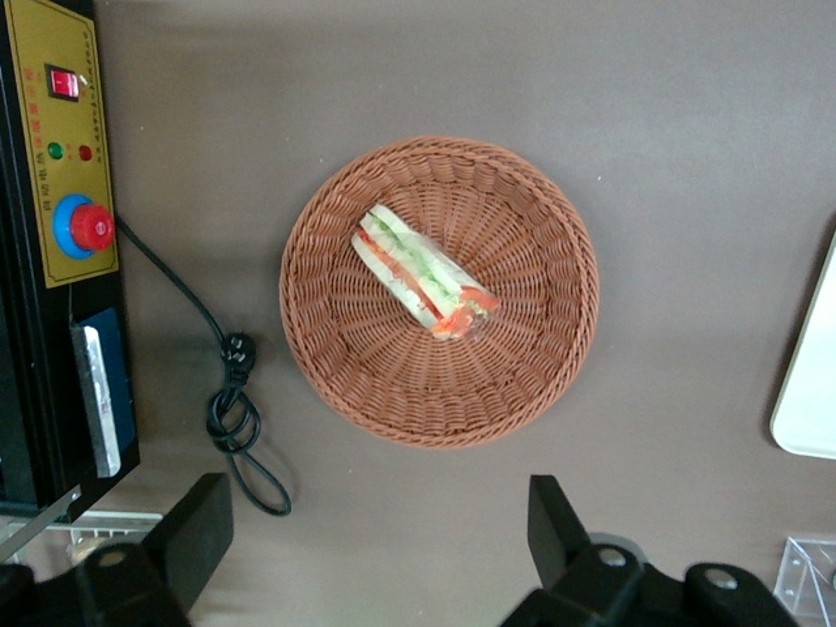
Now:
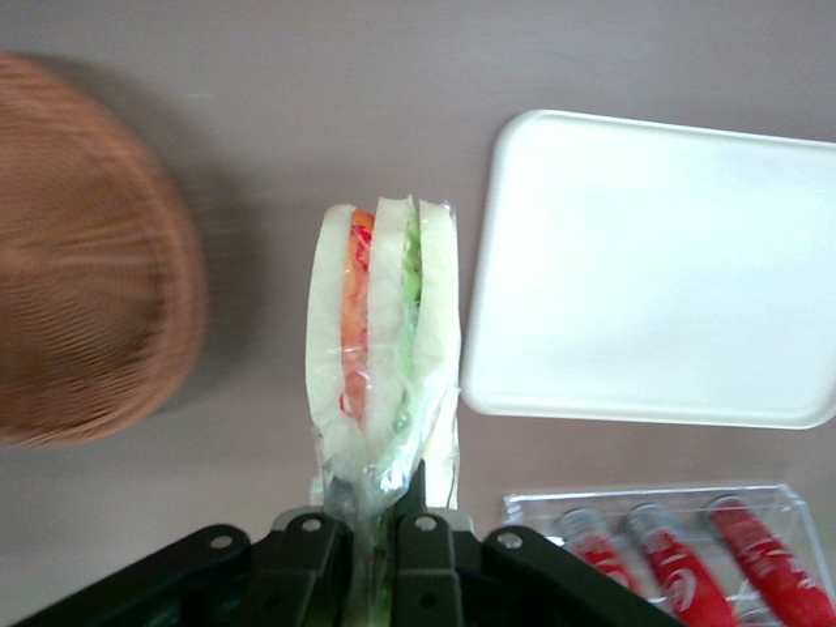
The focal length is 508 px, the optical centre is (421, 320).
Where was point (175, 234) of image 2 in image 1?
[594, 280]
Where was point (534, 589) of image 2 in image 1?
on the gripper
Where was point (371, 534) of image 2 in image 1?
moved
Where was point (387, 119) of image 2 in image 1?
[744, 200]
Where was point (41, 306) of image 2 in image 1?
hidden
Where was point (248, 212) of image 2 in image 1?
[617, 267]
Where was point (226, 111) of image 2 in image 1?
[619, 190]
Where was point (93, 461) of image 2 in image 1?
[430, 469]
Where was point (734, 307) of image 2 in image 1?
out of view
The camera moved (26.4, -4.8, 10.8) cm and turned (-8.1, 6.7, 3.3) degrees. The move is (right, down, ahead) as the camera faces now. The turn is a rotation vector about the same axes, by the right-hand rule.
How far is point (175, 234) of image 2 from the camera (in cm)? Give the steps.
Match in image 1: (594, 280)
Lens distortion: small
With the camera's turn undone = (594, 280) rotated by (8.1, -6.7, -3.3) degrees = (528, 201)
Parallax in x = 528 - 175 = 353 px
Pixels from centre = 528 - 421 = 107 px
Depth = (focal length · move right - pixels from centre · move ahead) / parallax = (508 · 26.4 - 107 · 10.8) / 353 = (13411.2 - 1155.6) / 353 = 12255.6 / 353 = 34.7 cm
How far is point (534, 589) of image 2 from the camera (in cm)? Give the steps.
Match in image 1: it moves with the camera, so can't triangulate
Estimated depth ≈ 9.7 cm
